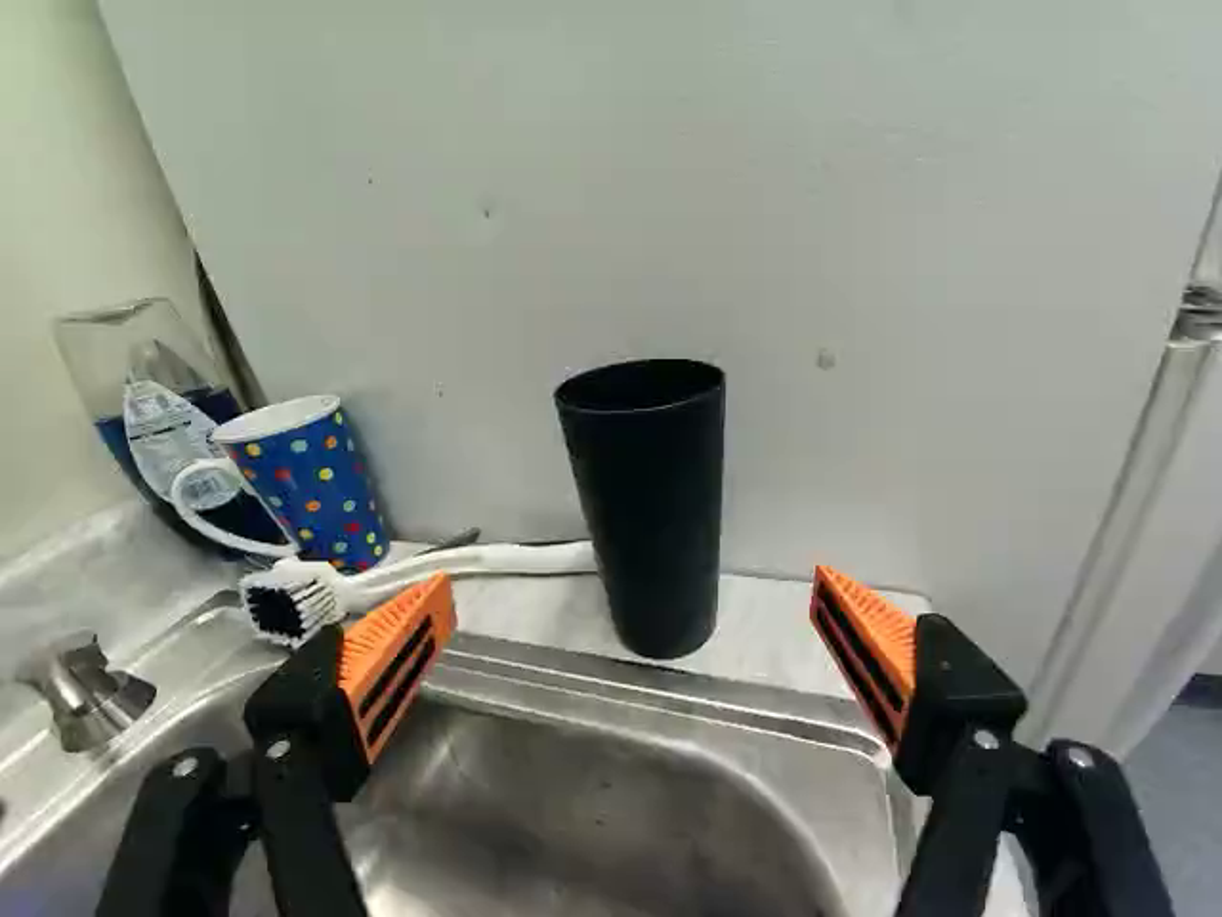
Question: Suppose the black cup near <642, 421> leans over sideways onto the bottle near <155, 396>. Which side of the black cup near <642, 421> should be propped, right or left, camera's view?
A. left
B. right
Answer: A

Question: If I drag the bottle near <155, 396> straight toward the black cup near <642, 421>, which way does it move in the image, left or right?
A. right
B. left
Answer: A

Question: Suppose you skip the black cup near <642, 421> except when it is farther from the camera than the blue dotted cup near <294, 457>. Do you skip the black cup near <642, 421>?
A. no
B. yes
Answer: B

